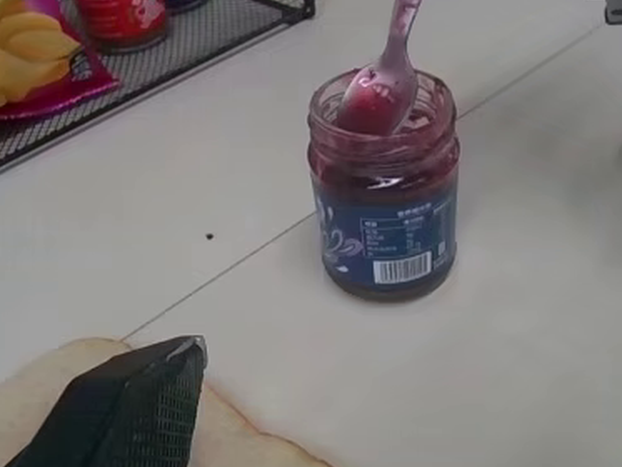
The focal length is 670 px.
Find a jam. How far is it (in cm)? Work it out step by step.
Pixel: (384, 190)
Edge pixels: (314, 185), (456, 185)
Span in the image = 456 − 314 = 142 px
Real span ≈ 5.3 cm
Depth = focal length × real span / span in the image = 670 × 5.3 / 142 = 25.0 cm
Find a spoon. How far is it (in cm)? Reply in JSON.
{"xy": [381, 94], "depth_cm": 23.2}
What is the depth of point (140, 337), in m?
0.274
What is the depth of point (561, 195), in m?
0.322
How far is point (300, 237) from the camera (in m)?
0.312
